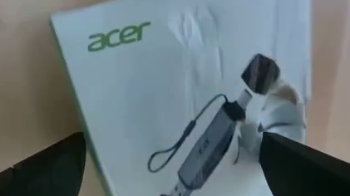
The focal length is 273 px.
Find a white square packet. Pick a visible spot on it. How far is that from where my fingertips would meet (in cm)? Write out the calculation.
Where the fingertips would meet: at (178, 147), depth ~ 10.9 cm
White square packet: at (179, 102), depth ~ 9.5 cm
Ahead = object depth - fingertip depth = 9.5 - 10.9 = -1.4 cm
Right of the fingertips ~ -0.1 cm
Down from the fingertips ~ -1.8 cm
Total distance = sqrt(ahead**2 + right**2 + down**2) = sqrt((-1.4)**2 + (-0.1)**2 + (-1.8)**2) = 2.3 cm
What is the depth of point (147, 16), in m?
0.086
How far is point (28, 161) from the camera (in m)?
0.079
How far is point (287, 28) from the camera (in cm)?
9.5
